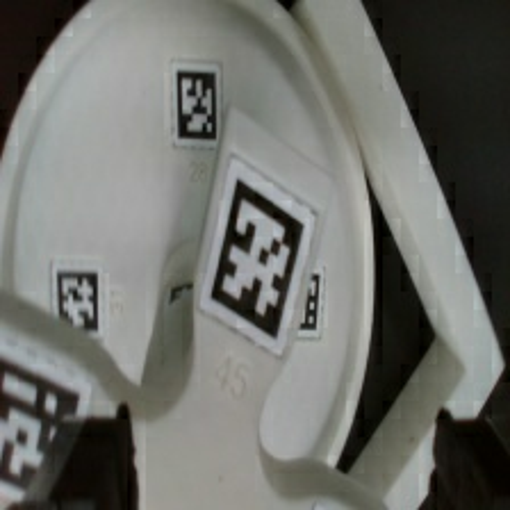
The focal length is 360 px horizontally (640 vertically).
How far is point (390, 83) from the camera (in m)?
0.185
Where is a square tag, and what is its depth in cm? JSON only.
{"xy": [194, 85], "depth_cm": 19.1}
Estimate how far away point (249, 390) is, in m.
0.101
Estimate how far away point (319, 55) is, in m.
0.188
